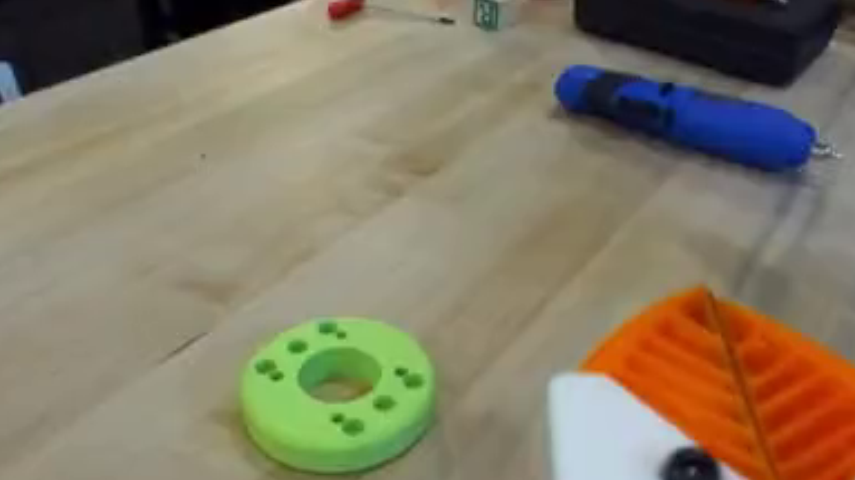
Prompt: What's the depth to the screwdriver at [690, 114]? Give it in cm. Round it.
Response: 62 centimeters

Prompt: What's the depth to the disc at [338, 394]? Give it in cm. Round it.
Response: 39 centimeters

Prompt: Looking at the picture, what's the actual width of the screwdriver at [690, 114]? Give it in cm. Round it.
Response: 5 centimeters

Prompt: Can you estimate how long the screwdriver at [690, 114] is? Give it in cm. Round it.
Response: 21 centimeters

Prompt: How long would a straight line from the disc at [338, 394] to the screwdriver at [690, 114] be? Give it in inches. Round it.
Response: 14 inches

